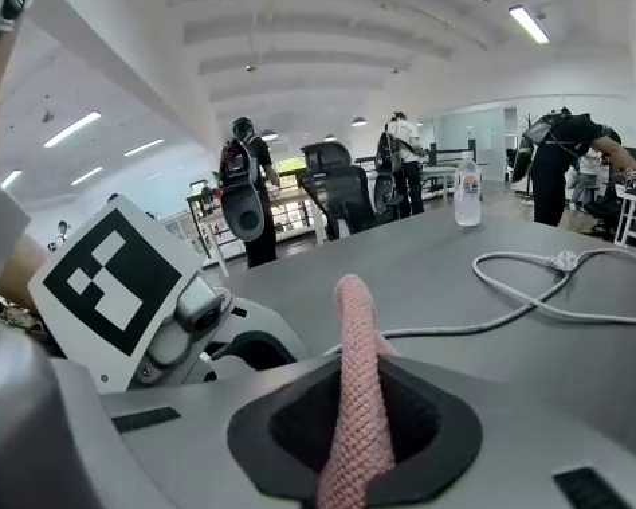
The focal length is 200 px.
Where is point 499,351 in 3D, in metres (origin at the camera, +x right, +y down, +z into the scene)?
(0.188, 0.107, 0.148)

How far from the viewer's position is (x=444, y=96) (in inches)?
142.74

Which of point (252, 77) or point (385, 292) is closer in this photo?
point (385, 292)

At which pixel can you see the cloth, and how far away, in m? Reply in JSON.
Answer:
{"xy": [354, 368], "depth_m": 0.080}

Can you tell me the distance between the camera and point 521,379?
0.112m

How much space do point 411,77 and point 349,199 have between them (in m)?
5.179

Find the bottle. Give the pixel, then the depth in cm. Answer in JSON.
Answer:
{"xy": [470, 199], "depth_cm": 42.4}

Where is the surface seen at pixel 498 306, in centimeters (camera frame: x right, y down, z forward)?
(23.7, 7.3, 19.8)

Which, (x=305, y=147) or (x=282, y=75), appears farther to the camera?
(x=282, y=75)

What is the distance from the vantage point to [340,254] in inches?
18.76

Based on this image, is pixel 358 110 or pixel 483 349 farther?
pixel 358 110

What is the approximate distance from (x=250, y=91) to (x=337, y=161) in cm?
455.5

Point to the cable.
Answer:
(572, 281)

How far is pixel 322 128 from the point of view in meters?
4.642

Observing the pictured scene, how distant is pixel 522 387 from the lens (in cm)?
10.5

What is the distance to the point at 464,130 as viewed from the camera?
3.822 m

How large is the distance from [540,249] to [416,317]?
347 mm

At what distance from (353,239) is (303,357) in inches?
16.77

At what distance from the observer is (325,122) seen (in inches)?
179.89

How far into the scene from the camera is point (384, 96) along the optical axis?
13.610 feet
